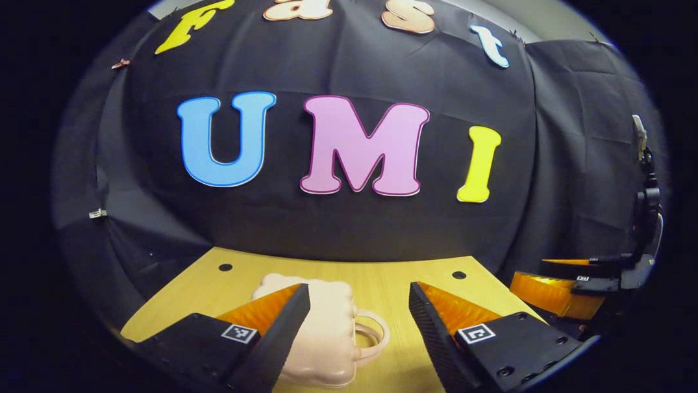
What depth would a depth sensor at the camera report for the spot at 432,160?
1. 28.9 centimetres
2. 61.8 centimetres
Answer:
2
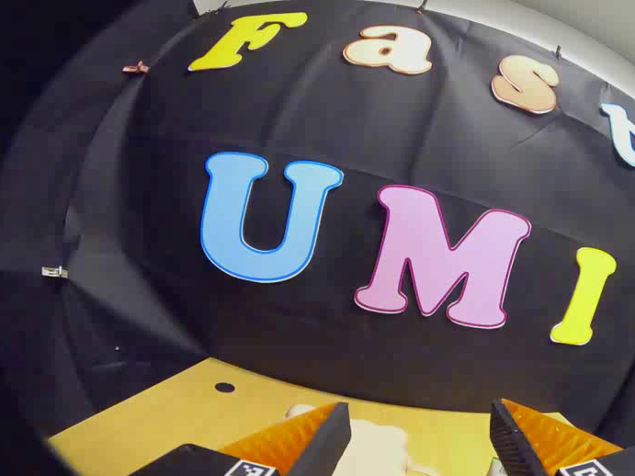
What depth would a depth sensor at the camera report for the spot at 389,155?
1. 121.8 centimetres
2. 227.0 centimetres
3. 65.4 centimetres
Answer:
3
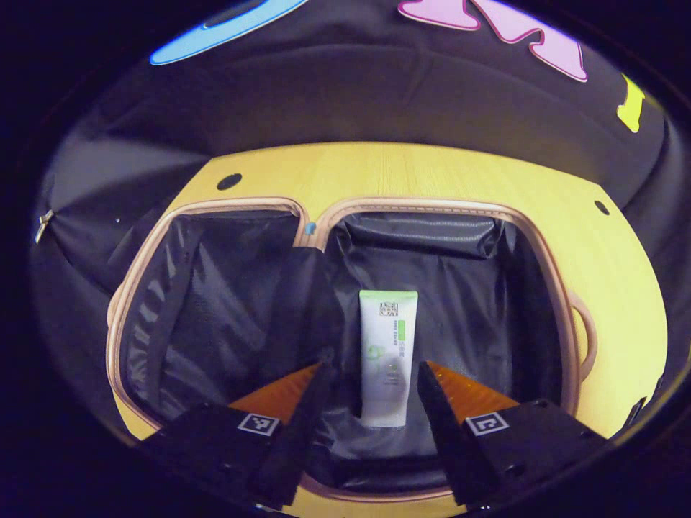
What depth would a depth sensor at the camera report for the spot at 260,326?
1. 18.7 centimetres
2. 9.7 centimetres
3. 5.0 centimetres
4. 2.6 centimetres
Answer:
1
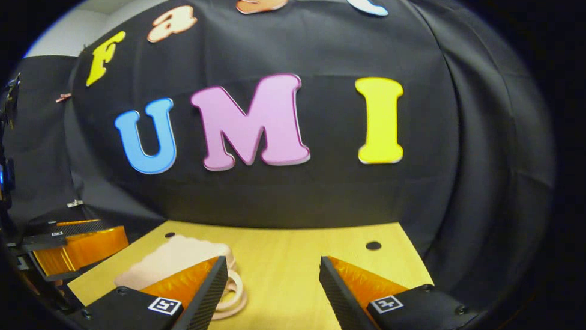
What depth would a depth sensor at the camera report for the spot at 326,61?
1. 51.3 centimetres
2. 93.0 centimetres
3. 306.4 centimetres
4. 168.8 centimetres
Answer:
1
